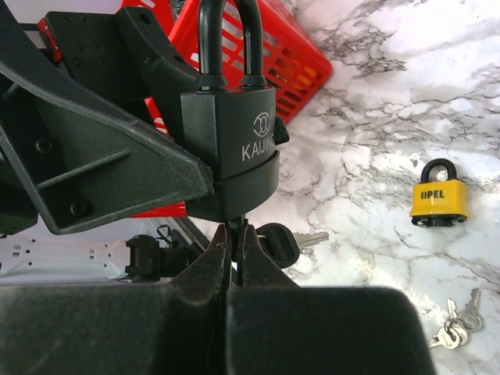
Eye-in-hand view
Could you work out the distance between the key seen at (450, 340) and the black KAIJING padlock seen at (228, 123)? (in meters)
0.317 meters
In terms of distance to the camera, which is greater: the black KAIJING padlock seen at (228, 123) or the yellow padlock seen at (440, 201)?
The yellow padlock
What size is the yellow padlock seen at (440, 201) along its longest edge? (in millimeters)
70 millimeters
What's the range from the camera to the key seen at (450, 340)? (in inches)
11.4 inches
